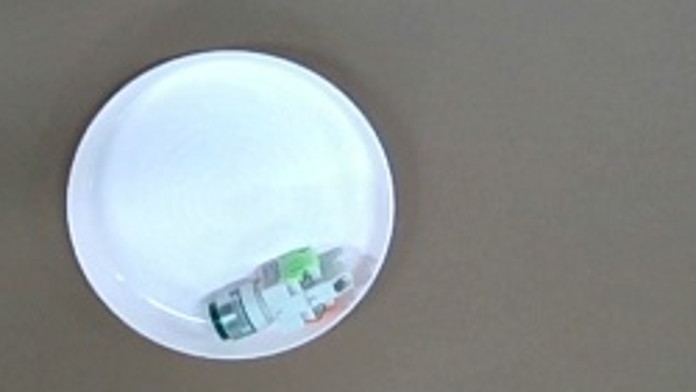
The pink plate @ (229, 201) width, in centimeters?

Just about 18.5 cm.

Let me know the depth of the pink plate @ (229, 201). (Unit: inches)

Approximately 24.5 in.

